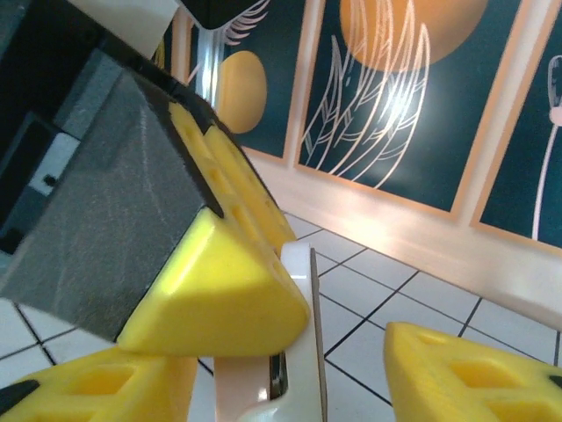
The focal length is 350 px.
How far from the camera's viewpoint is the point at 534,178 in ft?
1.553

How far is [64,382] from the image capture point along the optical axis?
64 mm

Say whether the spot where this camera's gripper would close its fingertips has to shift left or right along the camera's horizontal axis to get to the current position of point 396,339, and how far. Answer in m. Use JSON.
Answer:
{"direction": "right", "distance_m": 0.025}

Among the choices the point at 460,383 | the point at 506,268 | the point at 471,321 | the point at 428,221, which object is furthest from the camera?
the point at 428,221

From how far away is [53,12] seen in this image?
0.071 m

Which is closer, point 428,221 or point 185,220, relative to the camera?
point 185,220

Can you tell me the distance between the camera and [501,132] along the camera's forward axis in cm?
48.8

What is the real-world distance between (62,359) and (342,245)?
18.07 inches

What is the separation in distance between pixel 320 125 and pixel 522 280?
420mm

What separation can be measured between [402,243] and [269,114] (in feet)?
1.260

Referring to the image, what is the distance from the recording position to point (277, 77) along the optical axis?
0.719 m

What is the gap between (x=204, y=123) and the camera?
108mm

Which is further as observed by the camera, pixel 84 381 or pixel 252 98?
pixel 252 98

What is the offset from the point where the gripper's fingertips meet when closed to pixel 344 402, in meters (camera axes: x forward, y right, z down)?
(0.228, 0.057, 0.140)

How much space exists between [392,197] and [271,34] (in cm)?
41.4

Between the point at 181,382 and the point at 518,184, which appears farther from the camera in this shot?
the point at 518,184

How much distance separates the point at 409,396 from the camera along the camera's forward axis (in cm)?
7.5

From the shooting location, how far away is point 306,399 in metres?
0.083

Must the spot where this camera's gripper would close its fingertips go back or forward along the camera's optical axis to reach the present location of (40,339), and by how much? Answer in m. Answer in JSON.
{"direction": "forward", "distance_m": 0.245}

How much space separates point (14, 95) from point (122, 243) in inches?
1.61

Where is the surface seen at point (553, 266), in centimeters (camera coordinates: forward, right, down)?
(47.5, 37.8, 7.2)

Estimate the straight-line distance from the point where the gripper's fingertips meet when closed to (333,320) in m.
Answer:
0.359

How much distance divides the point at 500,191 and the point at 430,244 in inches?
5.23

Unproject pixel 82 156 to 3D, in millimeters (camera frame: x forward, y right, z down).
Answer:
(70, -40, -12)

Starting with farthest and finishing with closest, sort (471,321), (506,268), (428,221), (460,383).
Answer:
(428,221) → (506,268) → (471,321) → (460,383)

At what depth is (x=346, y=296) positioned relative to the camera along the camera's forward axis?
488 millimetres

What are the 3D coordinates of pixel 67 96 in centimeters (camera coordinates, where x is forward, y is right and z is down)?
(8.5, -5.3, -2.9)
